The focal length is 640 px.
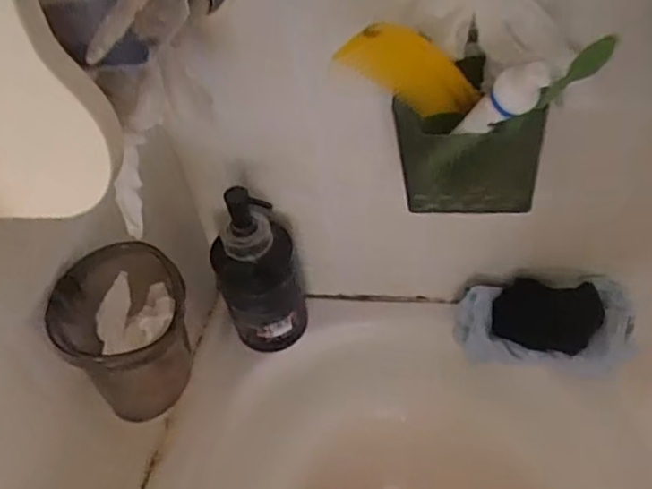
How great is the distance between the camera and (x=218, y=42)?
52.4cm

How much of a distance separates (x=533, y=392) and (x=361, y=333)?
0.193m

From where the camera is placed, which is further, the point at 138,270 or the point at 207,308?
the point at 207,308

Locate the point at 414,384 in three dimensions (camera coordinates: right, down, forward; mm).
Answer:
(95, 150, 679)

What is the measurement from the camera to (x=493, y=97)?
1.363 ft

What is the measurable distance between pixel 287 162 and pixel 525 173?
0.228 m

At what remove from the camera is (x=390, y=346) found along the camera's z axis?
2.248 feet

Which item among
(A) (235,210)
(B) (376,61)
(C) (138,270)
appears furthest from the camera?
(A) (235,210)

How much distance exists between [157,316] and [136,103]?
14.7 centimetres

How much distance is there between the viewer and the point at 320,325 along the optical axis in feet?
2.280

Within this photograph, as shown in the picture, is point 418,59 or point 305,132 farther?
point 305,132

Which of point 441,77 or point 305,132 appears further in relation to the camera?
point 305,132

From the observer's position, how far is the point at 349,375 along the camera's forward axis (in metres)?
0.679

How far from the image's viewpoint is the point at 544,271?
64.2 centimetres

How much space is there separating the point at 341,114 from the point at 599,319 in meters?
0.318

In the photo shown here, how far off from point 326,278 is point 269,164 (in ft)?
0.526

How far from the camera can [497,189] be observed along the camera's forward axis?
503 millimetres

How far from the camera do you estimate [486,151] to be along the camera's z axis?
0.462 m

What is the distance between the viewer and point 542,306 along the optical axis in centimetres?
62.5

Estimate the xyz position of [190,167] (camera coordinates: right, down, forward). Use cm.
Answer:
(-13.3, -7.5, 63.3)

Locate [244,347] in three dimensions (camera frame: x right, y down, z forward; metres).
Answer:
(-0.085, 0.107, 0.670)

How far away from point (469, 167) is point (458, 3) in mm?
128

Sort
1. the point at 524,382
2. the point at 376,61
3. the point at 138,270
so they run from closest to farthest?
the point at 376,61
the point at 138,270
the point at 524,382
